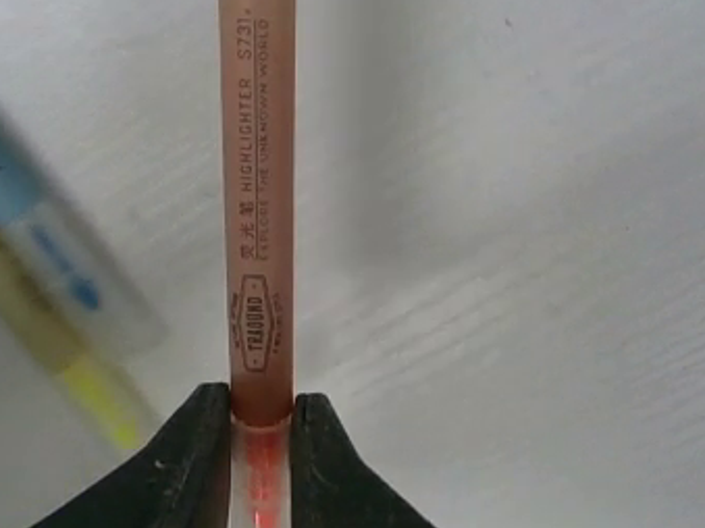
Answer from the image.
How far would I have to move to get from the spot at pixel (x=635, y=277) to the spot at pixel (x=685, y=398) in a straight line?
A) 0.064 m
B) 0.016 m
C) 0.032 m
C)
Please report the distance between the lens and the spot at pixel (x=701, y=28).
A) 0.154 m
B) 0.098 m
A)
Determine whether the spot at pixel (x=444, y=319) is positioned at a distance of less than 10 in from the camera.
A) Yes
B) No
A)
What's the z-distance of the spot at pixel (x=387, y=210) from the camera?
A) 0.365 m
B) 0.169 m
B)
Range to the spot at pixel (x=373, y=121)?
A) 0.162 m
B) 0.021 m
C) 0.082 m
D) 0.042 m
A)
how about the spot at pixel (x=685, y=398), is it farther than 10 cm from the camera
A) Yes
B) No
A)
